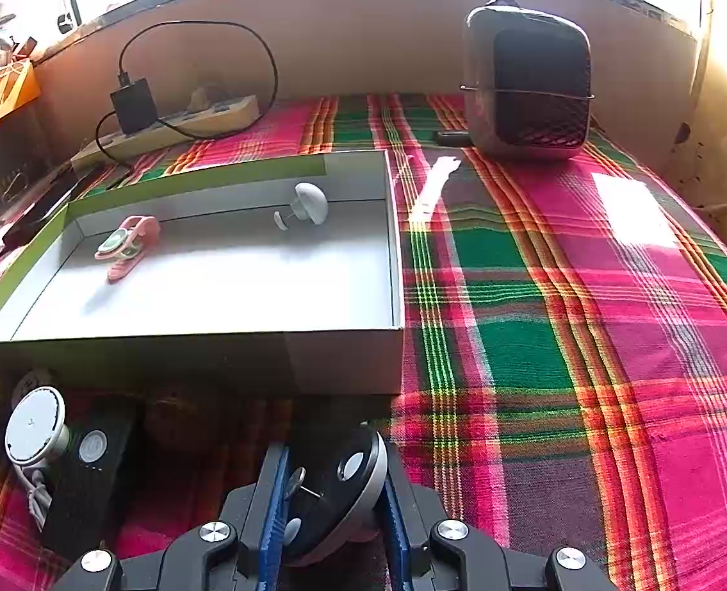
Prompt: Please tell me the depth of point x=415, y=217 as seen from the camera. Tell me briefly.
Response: About 23.4 centimeters.

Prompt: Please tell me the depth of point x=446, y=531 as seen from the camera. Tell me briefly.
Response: About 7.2 centimeters.

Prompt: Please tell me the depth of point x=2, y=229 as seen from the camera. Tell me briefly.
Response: About 32.9 centimeters.

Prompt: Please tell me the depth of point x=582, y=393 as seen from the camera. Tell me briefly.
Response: About 13.8 centimeters.

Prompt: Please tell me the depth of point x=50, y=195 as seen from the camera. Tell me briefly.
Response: About 34.4 centimeters.

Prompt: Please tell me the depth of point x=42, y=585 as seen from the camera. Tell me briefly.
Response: About 7.8 centimeters.

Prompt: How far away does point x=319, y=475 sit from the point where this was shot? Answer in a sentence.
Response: It's roughly 10.2 centimeters from the lens.

